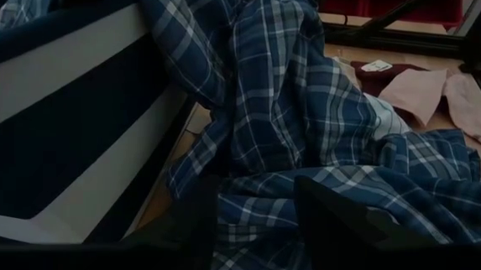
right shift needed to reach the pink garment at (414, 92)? yes
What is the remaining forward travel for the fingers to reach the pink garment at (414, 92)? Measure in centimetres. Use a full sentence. Looking down the gripper's axis, the fingertips are behind the pink garment at (414, 92) by 33.3 cm.
